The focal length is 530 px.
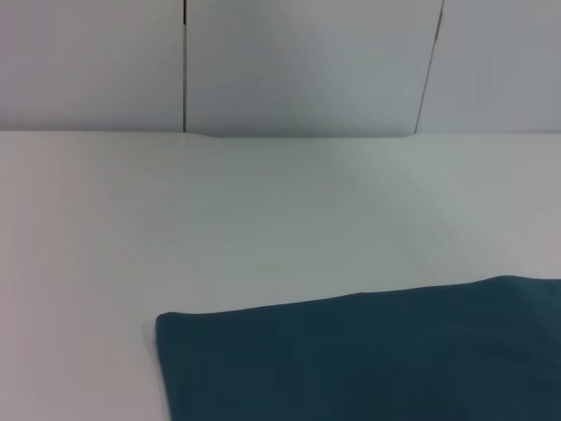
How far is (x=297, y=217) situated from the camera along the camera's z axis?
59.6cm

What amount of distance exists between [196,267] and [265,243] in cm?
8.2

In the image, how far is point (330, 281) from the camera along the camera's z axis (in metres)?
0.489

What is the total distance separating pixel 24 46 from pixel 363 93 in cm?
48.2

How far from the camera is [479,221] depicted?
62.6cm

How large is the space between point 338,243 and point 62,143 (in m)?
0.413

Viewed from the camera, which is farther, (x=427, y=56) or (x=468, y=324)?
(x=427, y=56)

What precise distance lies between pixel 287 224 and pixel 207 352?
218 mm

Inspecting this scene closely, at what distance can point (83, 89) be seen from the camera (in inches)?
29.36

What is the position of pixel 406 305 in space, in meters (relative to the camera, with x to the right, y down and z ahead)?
(0.114, 0.080, 0.465)

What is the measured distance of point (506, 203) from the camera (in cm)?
68.0

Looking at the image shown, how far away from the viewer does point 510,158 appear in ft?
2.731

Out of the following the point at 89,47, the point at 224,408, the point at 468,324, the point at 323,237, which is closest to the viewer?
the point at 224,408

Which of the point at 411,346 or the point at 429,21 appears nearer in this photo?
the point at 411,346

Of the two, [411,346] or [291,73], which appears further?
[291,73]

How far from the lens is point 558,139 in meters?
0.931

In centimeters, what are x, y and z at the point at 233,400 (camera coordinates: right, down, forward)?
(-2.7, 12.3, 35.3)

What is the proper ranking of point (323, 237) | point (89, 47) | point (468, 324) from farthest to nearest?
point (89, 47) > point (323, 237) > point (468, 324)

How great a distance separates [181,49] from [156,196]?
244mm

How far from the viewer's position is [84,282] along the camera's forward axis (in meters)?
0.456

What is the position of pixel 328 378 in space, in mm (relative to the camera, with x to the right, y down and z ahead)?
(38, 117, 379)

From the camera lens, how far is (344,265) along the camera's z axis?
51.6 centimetres

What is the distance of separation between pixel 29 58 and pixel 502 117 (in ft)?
2.416
